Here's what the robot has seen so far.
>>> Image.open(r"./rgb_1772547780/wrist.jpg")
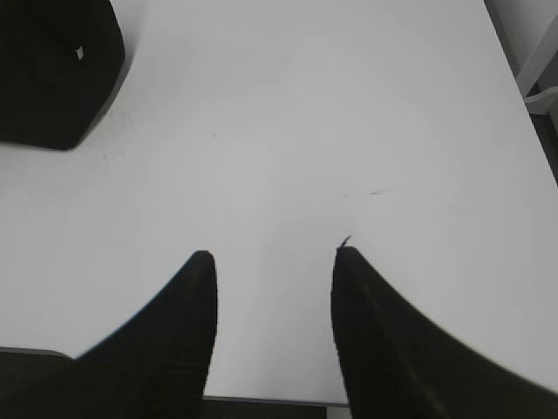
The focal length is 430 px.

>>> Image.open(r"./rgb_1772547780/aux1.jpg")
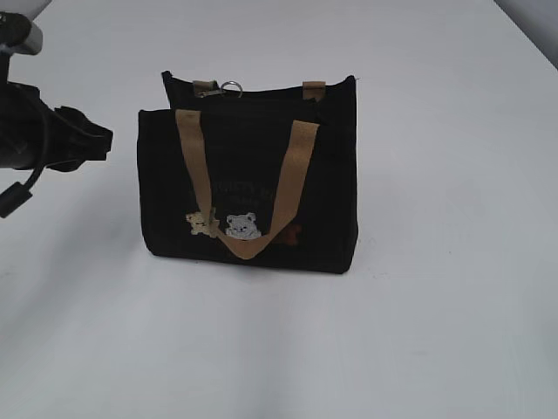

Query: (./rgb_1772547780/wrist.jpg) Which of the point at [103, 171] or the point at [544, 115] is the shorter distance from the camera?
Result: point at [103, 171]
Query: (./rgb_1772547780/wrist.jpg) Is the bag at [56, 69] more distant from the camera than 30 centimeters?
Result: yes
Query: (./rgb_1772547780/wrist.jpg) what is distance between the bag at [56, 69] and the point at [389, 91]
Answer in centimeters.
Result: 32.2
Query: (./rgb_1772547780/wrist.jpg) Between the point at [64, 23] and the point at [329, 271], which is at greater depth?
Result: point at [64, 23]
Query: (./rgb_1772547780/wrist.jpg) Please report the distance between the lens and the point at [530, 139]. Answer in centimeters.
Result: 42.6
